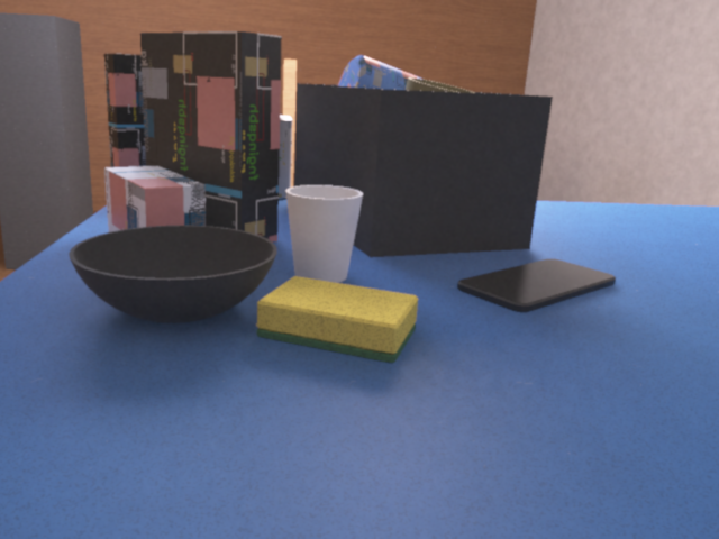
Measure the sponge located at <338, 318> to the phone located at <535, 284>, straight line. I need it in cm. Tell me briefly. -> The distance is about 23.2 centimetres.
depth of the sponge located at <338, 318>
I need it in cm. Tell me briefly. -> Around 40.1 centimetres.
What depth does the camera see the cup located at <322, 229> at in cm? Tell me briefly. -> Estimated at 52.4 centimetres.
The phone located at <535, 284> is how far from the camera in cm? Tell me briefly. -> It's about 55.5 centimetres away.
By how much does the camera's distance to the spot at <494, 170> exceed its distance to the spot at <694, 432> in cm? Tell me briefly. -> 32.0 centimetres behind.
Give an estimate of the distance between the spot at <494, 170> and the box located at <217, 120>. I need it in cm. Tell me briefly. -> Estimated: 29.9 centimetres.
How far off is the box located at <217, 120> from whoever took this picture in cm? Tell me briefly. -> That's 61.6 centimetres.
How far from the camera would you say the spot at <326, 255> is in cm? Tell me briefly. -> Looks like 53.4 centimetres.
